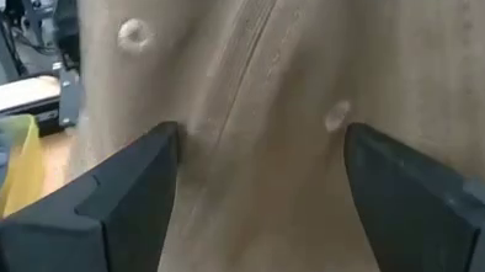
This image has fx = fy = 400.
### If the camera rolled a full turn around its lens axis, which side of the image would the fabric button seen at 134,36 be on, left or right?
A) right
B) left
B

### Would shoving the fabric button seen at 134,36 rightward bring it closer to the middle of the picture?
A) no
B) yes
B

